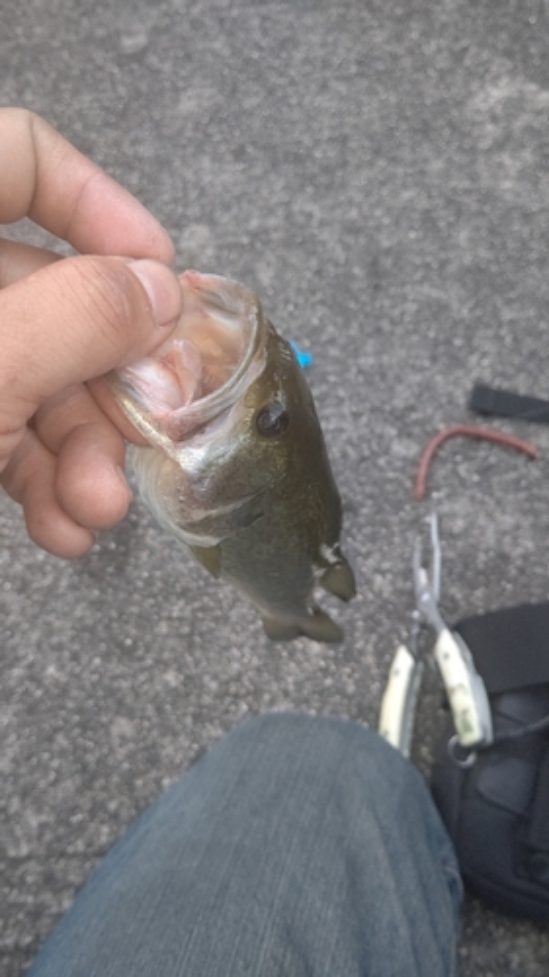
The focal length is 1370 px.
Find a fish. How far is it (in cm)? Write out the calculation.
Pixel: (241, 456)
Opposite edges: (182, 276), (315, 639)
Apparent size = √((315 − 182)² + (639 − 276)²) = 387 px
Real size ≈ 10.5 cm
Depth = focal length × real size / apparent size = 1370 × 10.5 / 387 = 37.2 cm
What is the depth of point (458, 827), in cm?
51.8
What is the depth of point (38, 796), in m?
0.548
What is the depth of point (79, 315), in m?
0.327
